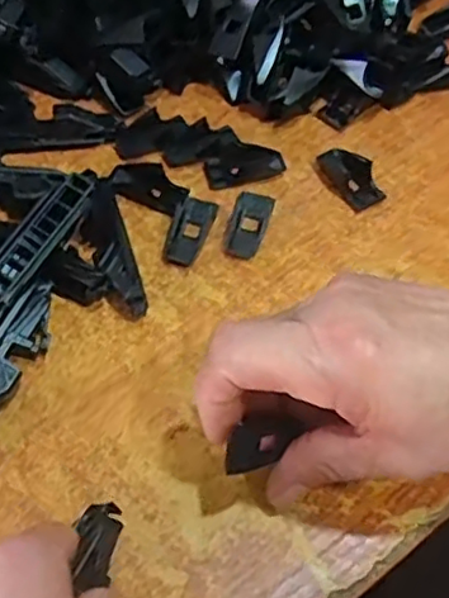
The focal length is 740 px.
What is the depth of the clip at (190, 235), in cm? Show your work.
Endpoints: (203, 200), (173, 264)
Physical span ≈ 3.6 cm
Span in the image = √((203 - 173)² + (264 - 200)²) = 71 px
Distance = focal length · physical span / span in the image = 740 · 3.6 / 71 = 37.5 cm
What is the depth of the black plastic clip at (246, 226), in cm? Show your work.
Endpoints: (258, 194), (236, 258)
Physical span ≈ 3.5 cm
Span in the image = √((258 - 236)² + (258 - 194)²) = 68 px
Distance = focal length · physical span / span in the image = 740 · 3.5 / 68 = 38.1 cm
